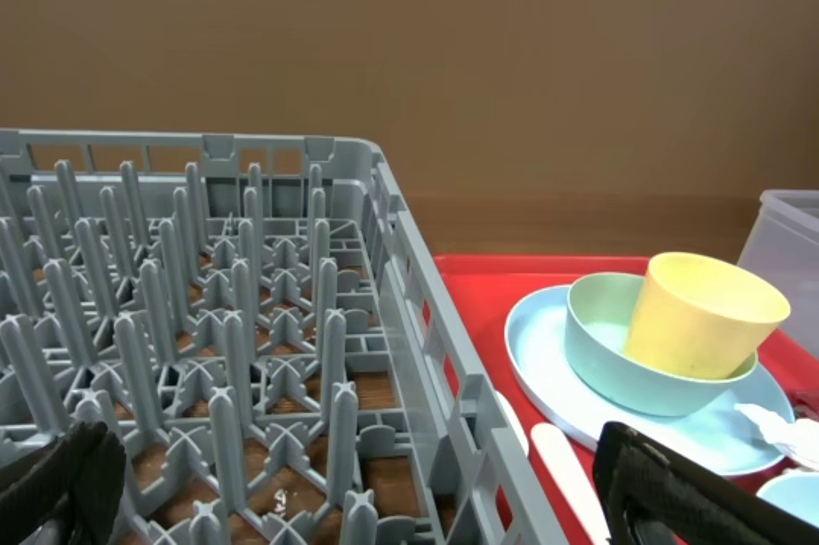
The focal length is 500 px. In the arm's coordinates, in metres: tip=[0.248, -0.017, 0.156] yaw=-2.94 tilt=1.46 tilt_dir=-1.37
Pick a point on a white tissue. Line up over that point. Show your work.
White tissue: pixel (803, 439)
Spot straight below the gripper: below the image
Offset right in the image ~ 0.261 m
Offset up in the image ~ 0.122 m
Image right, in the arm's axes = (cos(yaw), sin(yaw)) = (cos(-2.94), sin(-2.94)) = (-0.980, -0.200)
Image up, in the arm's axes = (-sin(yaw), cos(yaw)) = (0.200, -0.980)
Move = offset right * image right + offset up * image up = 0.261 * (-0.980, -0.200) + 0.122 * (0.200, -0.980) = (-0.231, -0.172) m
Target = tip + move = (0.248, -0.017) + (-0.231, -0.172) = (0.017, -0.189) m
Length of the move = sqrt((-0.231)**2 + (-0.172)**2) = 0.288 m
Lined up before moving (within 0.02 m)? 0.288 >= 0.02, so no
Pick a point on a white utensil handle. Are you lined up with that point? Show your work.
White utensil handle: pixel (552, 445)
Spot straight below the gripper: below the image
Offset right in the image ~ 0.129 m
Offset up in the image ~ 0.135 m
Image right, in the arm's axes = (cos(yaw), sin(yaw)) = (cos(-2.94), sin(-2.94)) = (-0.980, -0.200)
Image up, in the arm's axes = (-sin(yaw), cos(yaw)) = (0.200, -0.980)
Move = offset right * image right + offset up * image up = 0.129 * (-0.980, -0.200) + 0.135 * (0.200, -0.980) = (-0.099, -0.158) m
Target = tip + move = (0.248, -0.017) + (-0.099, -0.158) = (0.149, -0.175) m
Length of the move = sqrt((-0.099)**2 + (-0.158)**2) = 0.186 m
Lined up (within 0.02 m)? 0.186 >= 0.02, so no
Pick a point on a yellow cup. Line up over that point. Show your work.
Yellow cup: pixel (681, 339)
Spot straight below the gripper: below the image
Offset right in the image ~ 0.203 m
Offset up in the image ~ 0.168 m
Image right, in the arm's axes = (cos(yaw), sin(yaw)) = (cos(-2.94), sin(-2.94)) = (-0.980, -0.200)
Image up, in the arm's axes = (-sin(yaw), cos(yaw)) = (0.200, -0.980)
Move = offset right * image right + offset up * image up = 0.203 * (-0.980, -0.200) + 0.168 * (0.200, -0.980) = (-0.165, -0.205) m
Target = tip + move = (0.248, -0.017) + (-0.165, -0.205) = (0.083, -0.222) m
Length of the move = sqrt((-0.165)**2 + (-0.205)**2) = 0.263 m
Lined up before moving (within 0.02 m)? 0.263 >= 0.02, so no
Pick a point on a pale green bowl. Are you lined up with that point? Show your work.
Pale green bowl: pixel (660, 393)
Spot straight below the gripper: below the image
Offset right in the image ~ 0.197 m
Offset up in the image ~ 0.157 m
Image right, in the arm's axes = (cos(yaw), sin(yaw)) = (cos(-2.94), sin(-2.94)) = (-0.980, -0.200)
Image up, in the arm's axes = (-sin(yaw), cos(yaw)) = (0.200, -0.980)
Move = offset right * image right + offset up * image up = 0.197 * (-0.980, -0.200) + 0.157 * (0.200, -0.980) = (-0.162, -0.193) m
Target = tip + move = (0.248, -0.017) + (-0.162, -0.193) = (0.086, -0.210) m
Length of the move = sqrt((-0.162)**2 + (-0.193)**2) = 0.252 m
Lined up (within 0.02 m)? 0.252 >= 0.02, so no
